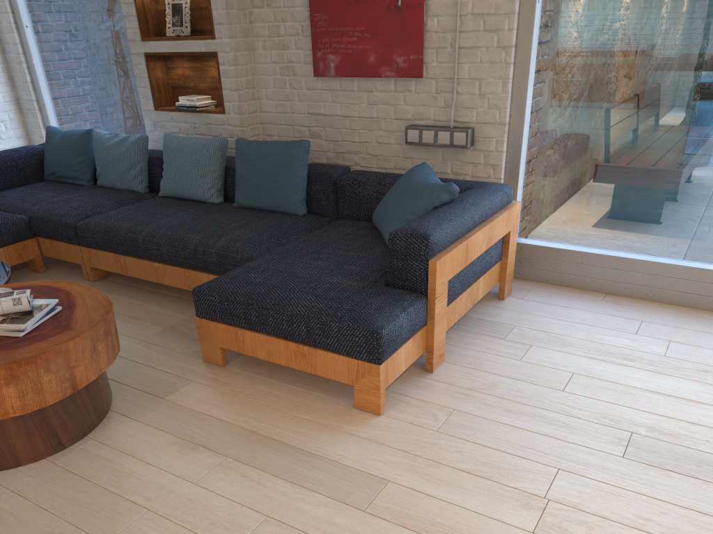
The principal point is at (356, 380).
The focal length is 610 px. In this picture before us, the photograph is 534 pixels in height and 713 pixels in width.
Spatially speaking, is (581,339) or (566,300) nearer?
(581,339)

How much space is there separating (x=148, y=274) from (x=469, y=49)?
2.20 metres

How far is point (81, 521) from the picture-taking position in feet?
6.64

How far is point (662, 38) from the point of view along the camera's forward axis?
2877 mm

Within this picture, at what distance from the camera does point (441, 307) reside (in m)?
2.68

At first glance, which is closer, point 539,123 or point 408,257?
point 408,257

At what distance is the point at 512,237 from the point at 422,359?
37.5 inches

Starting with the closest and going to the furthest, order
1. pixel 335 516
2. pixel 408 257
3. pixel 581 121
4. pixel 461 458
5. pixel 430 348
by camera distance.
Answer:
pixel 335 516 < pixel 461 458 < pixel 408 257 < pixel 430 348 < pixel 581 121

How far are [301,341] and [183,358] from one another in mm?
769

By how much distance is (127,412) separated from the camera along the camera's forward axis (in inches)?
102

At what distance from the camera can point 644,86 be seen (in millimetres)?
3001

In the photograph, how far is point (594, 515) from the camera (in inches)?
77.4

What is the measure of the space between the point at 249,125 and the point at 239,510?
301 centimetres

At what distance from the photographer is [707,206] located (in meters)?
3.09

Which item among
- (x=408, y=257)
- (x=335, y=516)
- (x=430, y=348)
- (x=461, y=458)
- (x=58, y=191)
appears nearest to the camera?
(x=335, y=516)

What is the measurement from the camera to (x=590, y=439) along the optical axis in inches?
91.0

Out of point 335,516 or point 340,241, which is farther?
point 340,241

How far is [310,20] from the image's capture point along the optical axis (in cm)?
362

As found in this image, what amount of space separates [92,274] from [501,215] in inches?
102

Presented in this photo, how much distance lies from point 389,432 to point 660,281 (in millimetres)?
1932

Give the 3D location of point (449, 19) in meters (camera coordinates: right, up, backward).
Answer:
(0.50, 1.93, -3.24)

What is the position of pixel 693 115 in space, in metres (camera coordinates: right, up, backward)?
(1.64, 1.29, -2.95)

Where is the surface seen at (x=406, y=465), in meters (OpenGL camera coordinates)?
(0.18, -0.31, -2.22)
